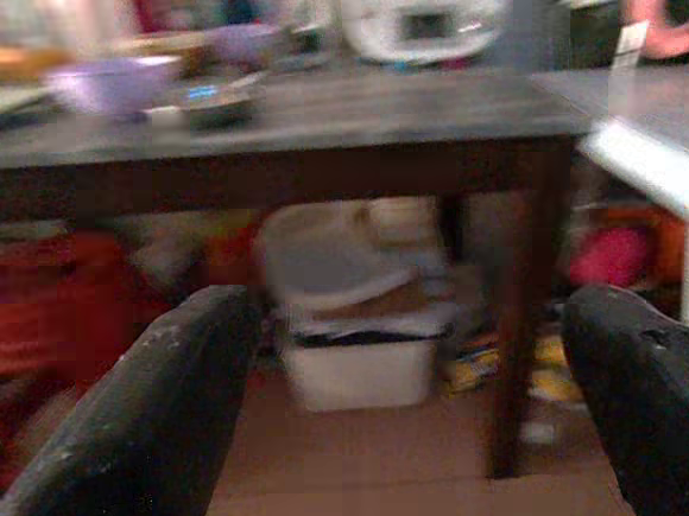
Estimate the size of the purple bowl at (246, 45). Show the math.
True size ≈ 12.4 cm
Endpoints: (213, 45), (276, 45)
Apparent size = 276 − 213 = 63 px
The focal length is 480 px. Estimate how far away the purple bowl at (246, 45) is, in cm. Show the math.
Depth = focal length × true size / apparent size = 480 × 12.4 / 63 = 94.5 cm
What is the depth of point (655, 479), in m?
0.069
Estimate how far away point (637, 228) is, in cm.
86.8
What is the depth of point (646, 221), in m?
0.867
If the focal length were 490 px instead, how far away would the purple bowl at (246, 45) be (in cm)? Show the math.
Depth = focal length × true size / apparent size = 490 × 12.4 / 63 = 96.4 cm
